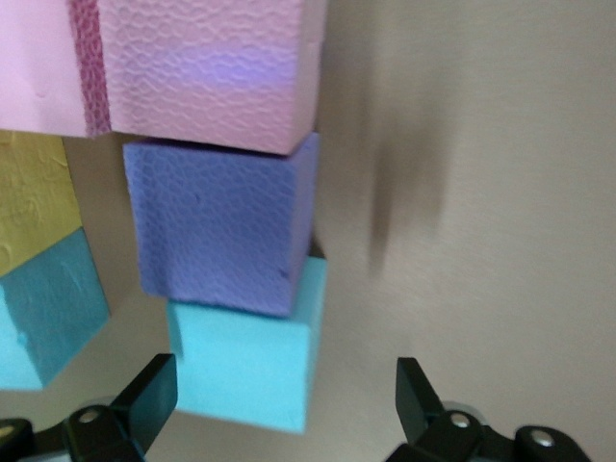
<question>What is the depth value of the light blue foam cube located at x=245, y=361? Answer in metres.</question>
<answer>~0.156 m.</answer>
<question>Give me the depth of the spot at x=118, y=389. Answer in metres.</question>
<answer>~0.255 m.</answer>
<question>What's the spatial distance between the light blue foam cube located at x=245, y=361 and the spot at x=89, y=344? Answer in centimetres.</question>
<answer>~14.7 cm.</answer>
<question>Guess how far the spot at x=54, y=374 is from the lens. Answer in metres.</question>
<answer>~0.184 m.</answer>
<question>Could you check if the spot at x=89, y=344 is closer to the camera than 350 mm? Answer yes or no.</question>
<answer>Yes.</answer>
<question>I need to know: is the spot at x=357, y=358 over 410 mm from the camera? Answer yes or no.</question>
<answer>No.</answer>
